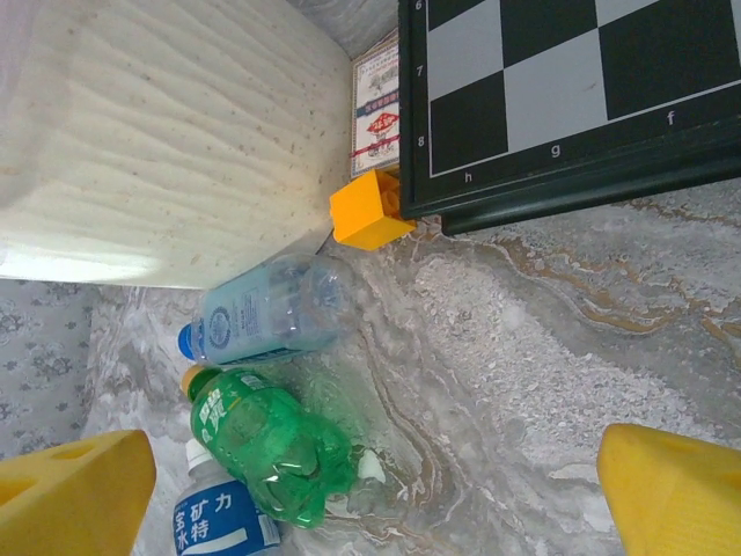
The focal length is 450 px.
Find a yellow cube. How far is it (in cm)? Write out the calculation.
Position in the image: (368, 211)
Edges: (352, 180), (384, 245)
Span in the image = sqrt((384 - 352)**2 + (245 - 180)**2) = 72 px
Physical span ~ 4.4 cm
Depth = focal length * physical span / span in the image = 450 * 4.4 / 72 = 27.5 cm
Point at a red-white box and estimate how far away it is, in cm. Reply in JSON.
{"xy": [376, 110], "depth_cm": 28.2}
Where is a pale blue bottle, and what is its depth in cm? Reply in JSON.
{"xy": [272, 306], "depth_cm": 26.4}
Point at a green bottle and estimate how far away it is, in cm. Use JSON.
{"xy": [268, 445], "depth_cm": 25.6}
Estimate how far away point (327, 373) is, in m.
0.307
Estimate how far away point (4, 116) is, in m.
0.158
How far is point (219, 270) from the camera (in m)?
0.295
